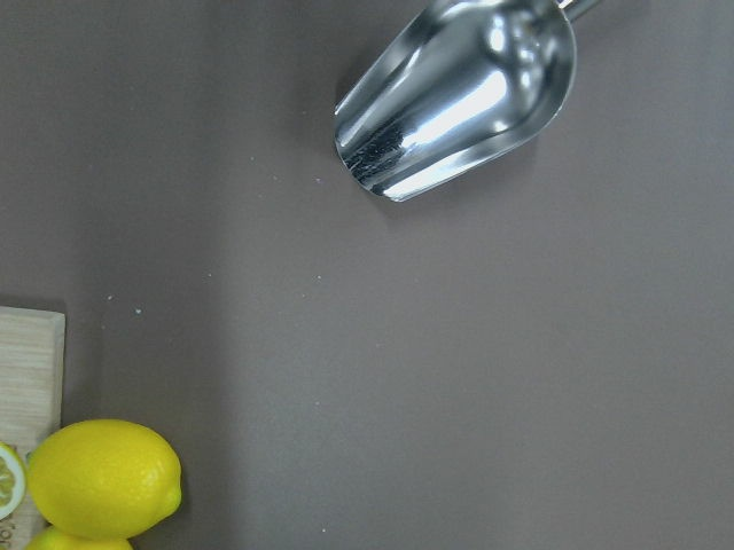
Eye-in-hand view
Do you think the spot at pixel 713,392 or the spot at pixel 461,77 is closer to the camera?
the spot at pixel 461,77
Give me the depth of the spot at pixel 24,205. [m]
about 0.326 m
The spot at pixel 447,398 is how far from the camera? [m]
about 0.365 m
For this image, is the spot at pixel 595,416 less than 0.93 m away from the camera? True or false?
true
If you stretched a string from the spot at pixel 713,392 straight to the spot at pixel 524,431, how long would it be? [m]
about 0.141 m
